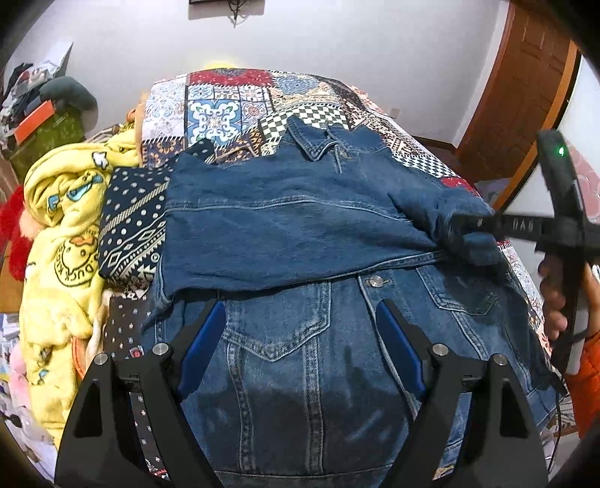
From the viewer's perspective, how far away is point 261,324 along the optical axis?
0.654 feet

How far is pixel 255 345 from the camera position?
18.6 centimetres

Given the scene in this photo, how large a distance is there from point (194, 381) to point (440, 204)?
301 millimetres

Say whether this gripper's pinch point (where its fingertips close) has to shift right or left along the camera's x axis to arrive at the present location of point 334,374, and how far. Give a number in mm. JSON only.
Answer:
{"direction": "right", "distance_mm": 27}

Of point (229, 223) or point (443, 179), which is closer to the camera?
point (229, 223)

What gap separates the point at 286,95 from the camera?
0.519 m

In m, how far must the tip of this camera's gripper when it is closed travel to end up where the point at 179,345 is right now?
0.075

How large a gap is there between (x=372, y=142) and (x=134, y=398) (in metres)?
0.514

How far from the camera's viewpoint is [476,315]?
0.186 meters

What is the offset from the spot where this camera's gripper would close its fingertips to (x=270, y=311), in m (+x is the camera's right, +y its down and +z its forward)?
(-0.027, 0.030, 0.076)

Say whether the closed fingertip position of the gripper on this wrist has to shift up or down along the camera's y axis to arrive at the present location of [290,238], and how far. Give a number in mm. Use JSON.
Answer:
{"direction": "up", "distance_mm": 38}

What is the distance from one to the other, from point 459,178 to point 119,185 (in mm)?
717

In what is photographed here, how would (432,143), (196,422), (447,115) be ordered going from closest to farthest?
1. (196,422)
2. (447,115)
3. (432,143)

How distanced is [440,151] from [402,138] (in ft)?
5.702

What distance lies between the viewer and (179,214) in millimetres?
242

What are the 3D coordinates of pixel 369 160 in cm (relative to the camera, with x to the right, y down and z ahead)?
(11.1, -13.2, 34.5)

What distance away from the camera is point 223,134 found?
18.25 inches

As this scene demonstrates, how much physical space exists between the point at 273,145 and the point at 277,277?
0.949 ft

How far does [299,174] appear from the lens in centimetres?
30.6

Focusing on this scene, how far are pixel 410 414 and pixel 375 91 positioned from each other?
177.6cm

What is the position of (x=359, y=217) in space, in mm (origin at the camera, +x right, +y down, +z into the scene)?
(68, -28, 258)

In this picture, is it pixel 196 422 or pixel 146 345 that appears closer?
pixel 196 422

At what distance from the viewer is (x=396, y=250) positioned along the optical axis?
0.254 metres

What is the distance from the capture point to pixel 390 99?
1403mm

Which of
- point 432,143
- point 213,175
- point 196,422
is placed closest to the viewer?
point 196,422

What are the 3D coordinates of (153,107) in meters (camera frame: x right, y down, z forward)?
(-0.332, -0.303, 0.373)
